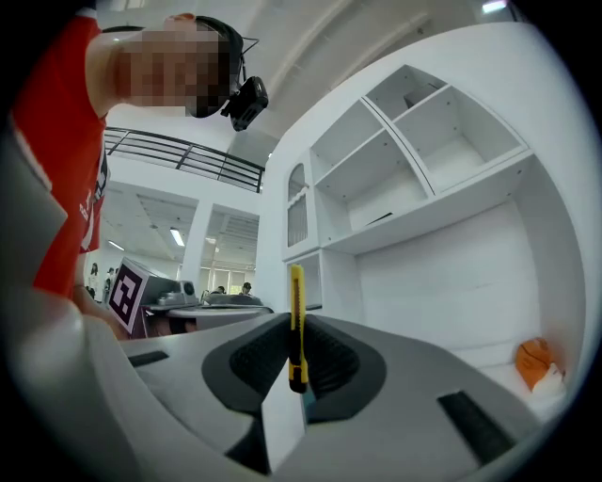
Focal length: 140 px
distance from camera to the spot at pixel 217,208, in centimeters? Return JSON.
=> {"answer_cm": 183}
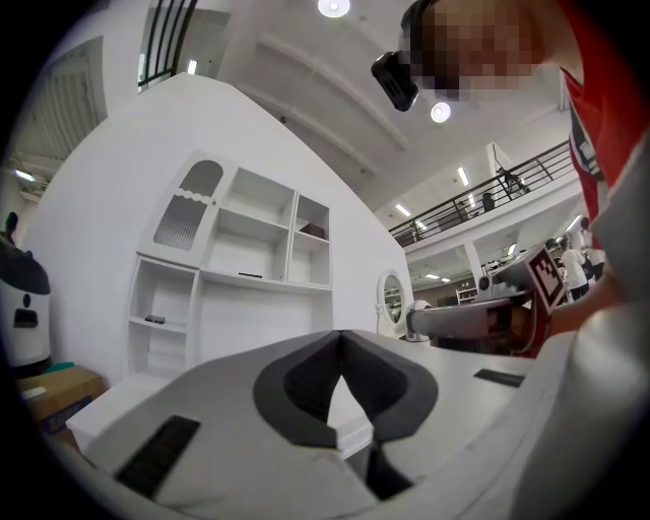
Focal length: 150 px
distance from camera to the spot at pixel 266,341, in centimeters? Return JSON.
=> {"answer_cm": 76}
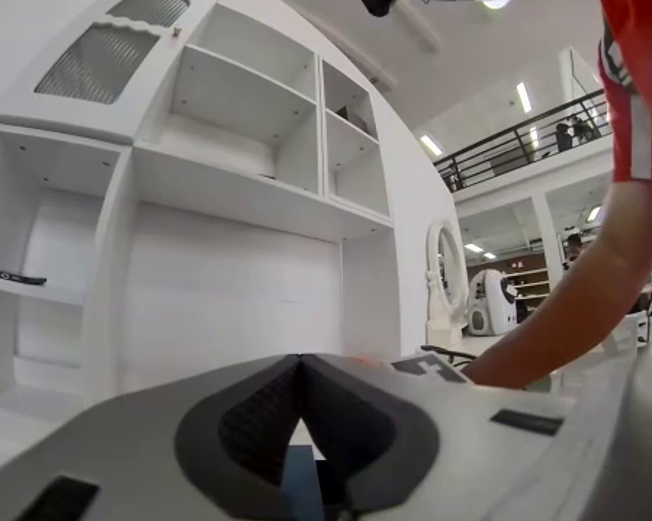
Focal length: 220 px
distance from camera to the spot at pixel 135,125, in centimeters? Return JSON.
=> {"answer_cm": 22}
